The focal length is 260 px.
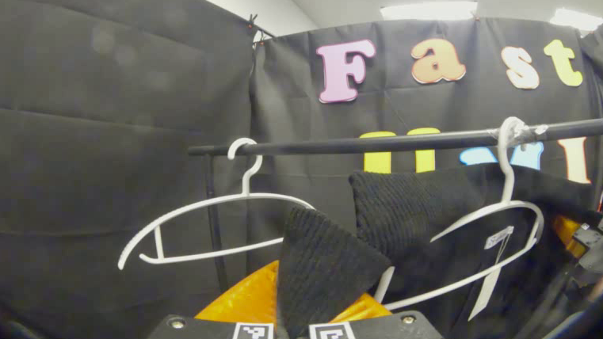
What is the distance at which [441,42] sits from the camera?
2.836ft

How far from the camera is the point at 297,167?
47.48 inches

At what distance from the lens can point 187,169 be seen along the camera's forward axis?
915 mm

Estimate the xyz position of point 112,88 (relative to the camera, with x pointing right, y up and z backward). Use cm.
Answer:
(-63.6, 28.2, -63.4)

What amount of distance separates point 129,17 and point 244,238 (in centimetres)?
124.5

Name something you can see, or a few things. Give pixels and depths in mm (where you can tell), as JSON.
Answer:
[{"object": "black knit garment", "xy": [408, 207]}, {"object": "bare white hanger", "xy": [215, 230]}, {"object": "paper tag", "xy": [486, 288]}, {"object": "black rail", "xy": [416, 141], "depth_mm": 253}]

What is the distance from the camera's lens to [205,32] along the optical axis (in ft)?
3.270

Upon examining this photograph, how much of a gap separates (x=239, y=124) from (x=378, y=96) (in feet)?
2.232

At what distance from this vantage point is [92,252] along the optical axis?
0.546 meters

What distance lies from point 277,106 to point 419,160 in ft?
2.476

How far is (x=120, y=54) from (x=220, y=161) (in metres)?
0.673

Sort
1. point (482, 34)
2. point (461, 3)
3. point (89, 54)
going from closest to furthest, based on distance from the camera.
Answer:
point (89, 54) < point (482, 34) < point (461, 3)

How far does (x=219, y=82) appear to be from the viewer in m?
1.084

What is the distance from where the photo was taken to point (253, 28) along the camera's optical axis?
1.323m

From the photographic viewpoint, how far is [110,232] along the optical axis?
24.26 inches

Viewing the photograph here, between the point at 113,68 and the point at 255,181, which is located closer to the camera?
the point at 113,68

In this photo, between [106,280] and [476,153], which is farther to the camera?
[476,153]

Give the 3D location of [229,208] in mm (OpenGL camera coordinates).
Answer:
(-329, -214, -1129)
